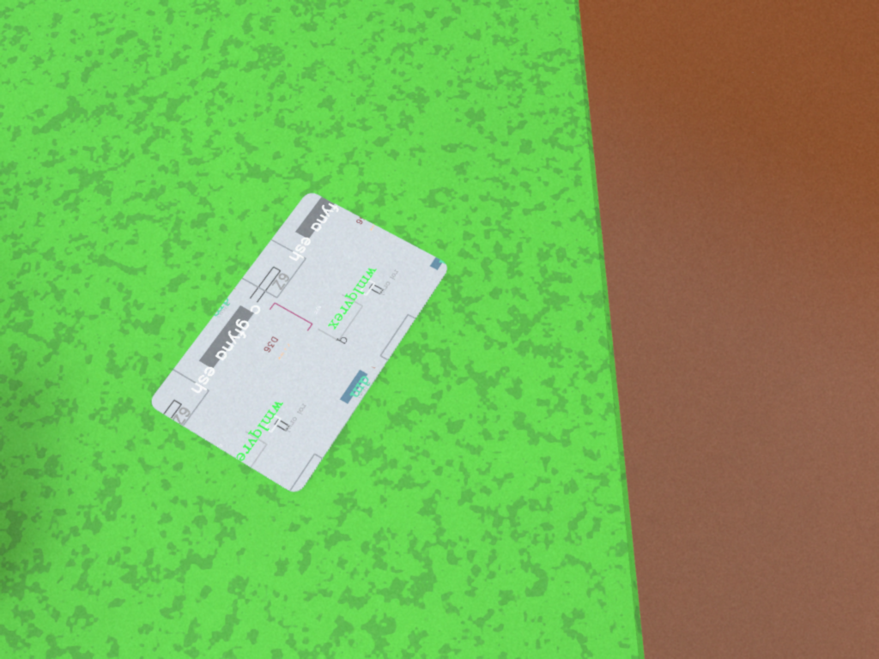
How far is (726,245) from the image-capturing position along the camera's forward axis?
1.23 meters

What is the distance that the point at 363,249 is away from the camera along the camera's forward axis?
31.0 centimetres

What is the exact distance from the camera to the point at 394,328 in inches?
11.77

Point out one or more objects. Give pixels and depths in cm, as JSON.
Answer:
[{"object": "card", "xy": [300, 341], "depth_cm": 29.7}]

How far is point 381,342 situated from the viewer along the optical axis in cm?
29.7

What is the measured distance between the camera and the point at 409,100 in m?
0.33

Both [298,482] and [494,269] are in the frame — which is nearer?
[298,482]

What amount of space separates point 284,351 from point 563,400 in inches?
3.37

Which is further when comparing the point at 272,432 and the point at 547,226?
the point at 547,226

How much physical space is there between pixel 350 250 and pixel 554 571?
0.12m

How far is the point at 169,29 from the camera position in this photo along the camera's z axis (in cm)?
34.7

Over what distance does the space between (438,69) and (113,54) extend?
0.11 meters

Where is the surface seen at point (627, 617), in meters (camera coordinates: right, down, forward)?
(0.051, 0.078, 0.265)

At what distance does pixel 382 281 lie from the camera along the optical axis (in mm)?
305

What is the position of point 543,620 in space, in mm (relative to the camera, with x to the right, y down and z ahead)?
(28, 79, 265)

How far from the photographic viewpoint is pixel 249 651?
0.861 ft

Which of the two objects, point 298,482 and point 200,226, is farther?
point 200,226

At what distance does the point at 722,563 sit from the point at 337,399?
0.89 m
